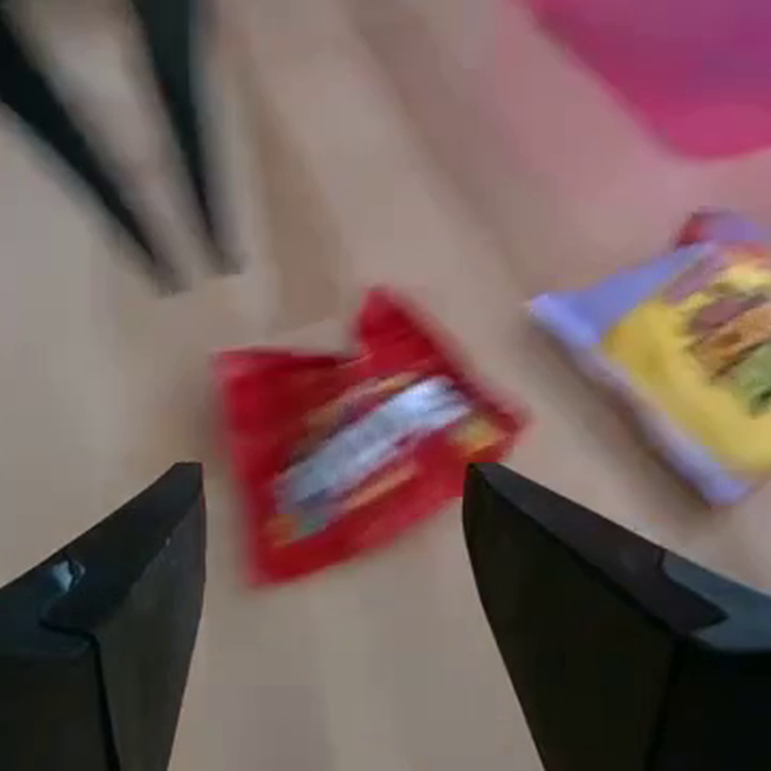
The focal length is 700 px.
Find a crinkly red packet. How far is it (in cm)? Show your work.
Location: (360, 429)
Edges: (238, 476), (469, 378)
Span in the image = √((469 - 238)² + (476 - 378)²) = 251 px
True span ≈ 7.2 cm
Depth = focal length × true span / span in the image = 700 × 7.2 / 251 = 20.1 cm
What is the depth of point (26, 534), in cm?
19.7
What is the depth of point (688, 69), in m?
0.291
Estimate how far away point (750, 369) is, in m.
0.194
